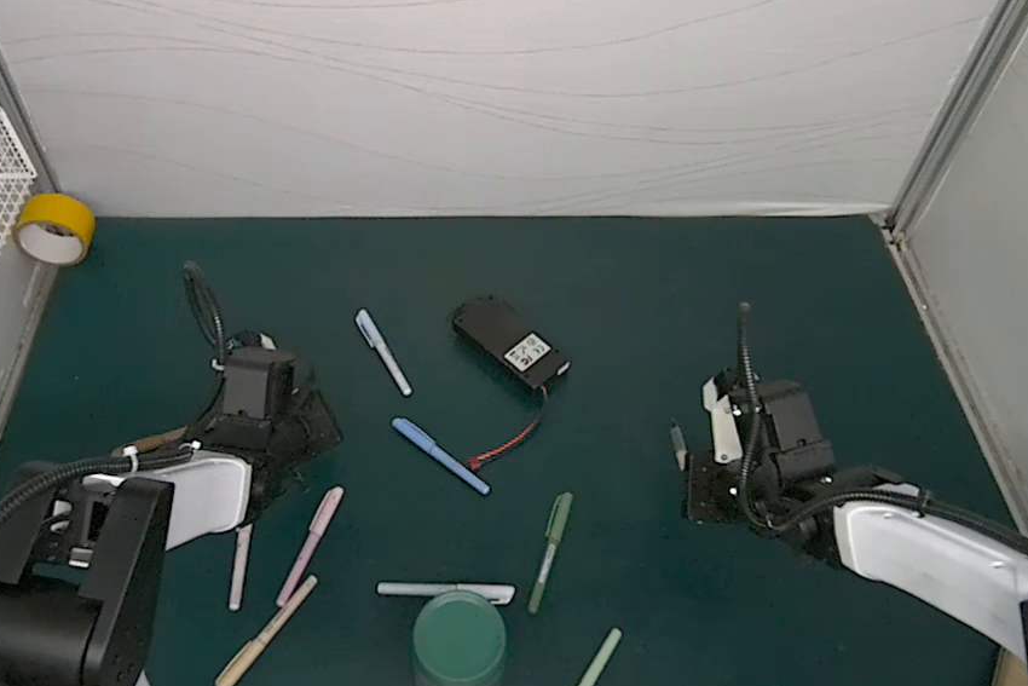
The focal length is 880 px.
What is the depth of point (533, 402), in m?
1.044
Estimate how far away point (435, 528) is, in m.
0.937
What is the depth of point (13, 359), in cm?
114.5
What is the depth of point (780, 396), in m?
0.730
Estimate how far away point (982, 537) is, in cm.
55.6
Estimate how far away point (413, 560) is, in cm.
92.4
